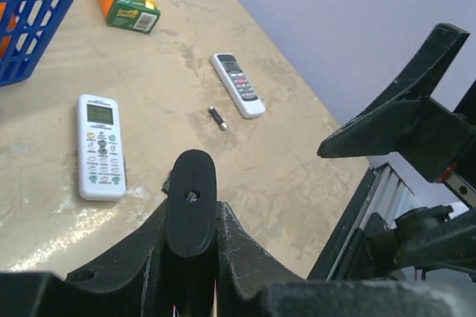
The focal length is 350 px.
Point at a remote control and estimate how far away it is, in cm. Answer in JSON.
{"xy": [250, 107], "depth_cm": 60.3}
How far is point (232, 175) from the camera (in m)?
0.52
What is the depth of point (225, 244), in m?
0.09
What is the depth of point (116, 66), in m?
0.49
